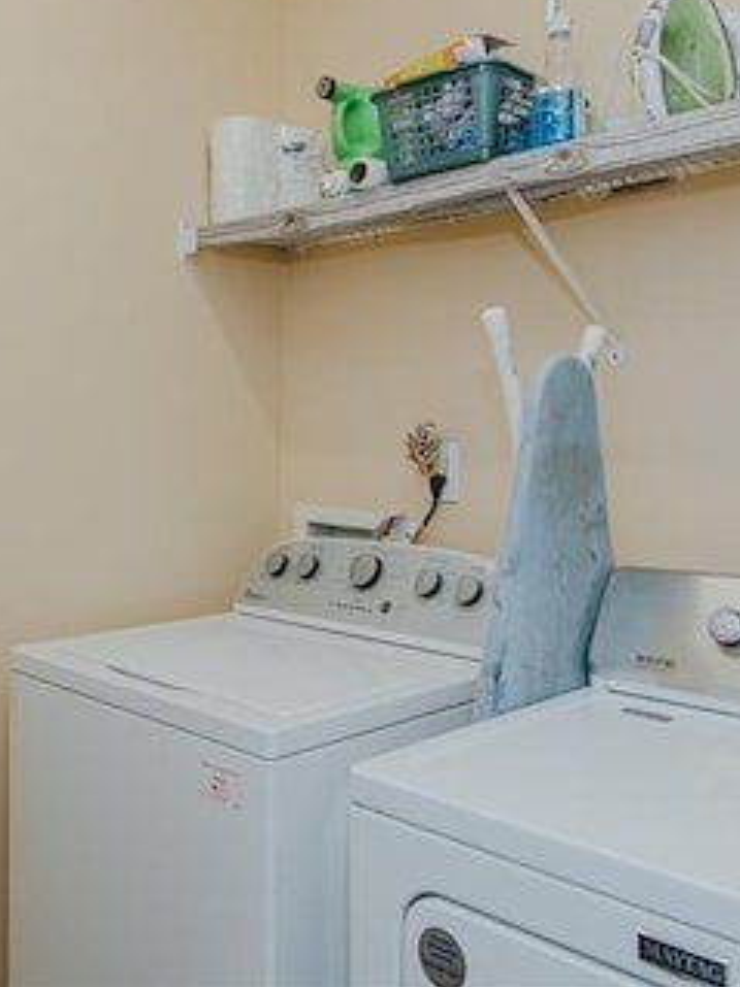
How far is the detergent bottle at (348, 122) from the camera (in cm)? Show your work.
Endpoints: (339, 80), (340, 168)
Real size ≈ 16.5 cm
Size in pixels = √((340 - 339)² + (168 - 80)²) = 88 px
Focal length ≈ 1020 px
Depth = focal length × real size / size in pixels = 1020 × 16.5 / 88 = 191.2 cm
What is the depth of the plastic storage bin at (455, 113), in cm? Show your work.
Endpoints: (378, 128), (536, 87)
Real size ≈ 26.6 cm
Size in pixels = √((536 - 378)² + (128 - 87)²) = 163 px
Depth = focal length × real size / size in pixels = 1020 × 26.6 / 163 = 166.5 cm
